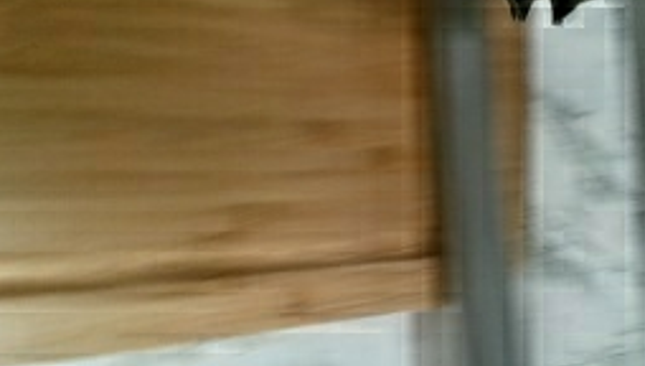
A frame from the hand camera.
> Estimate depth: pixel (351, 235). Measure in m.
0.213 m
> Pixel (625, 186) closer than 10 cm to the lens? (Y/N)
N
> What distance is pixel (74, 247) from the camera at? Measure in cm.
18.1 cm
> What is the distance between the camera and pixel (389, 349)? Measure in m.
0.239 m
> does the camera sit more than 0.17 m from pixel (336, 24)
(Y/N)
Y
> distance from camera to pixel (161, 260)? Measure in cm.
19.0 cm
